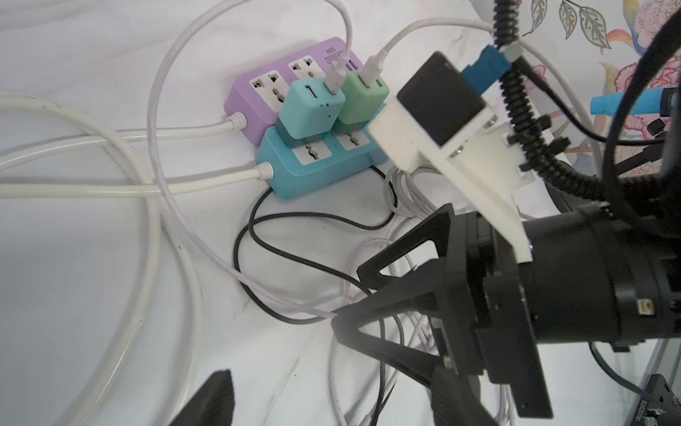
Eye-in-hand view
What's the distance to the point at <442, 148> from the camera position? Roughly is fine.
Roughly 0.13 metres.
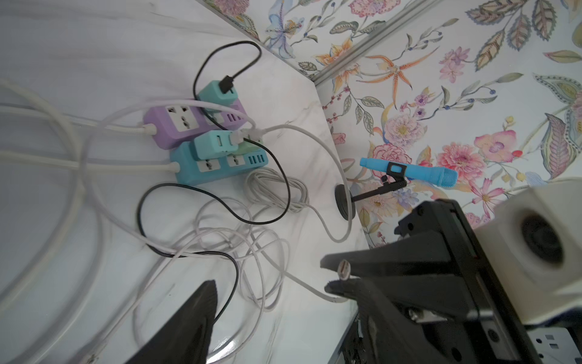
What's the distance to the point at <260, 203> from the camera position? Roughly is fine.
Roughly 0.37 metres.
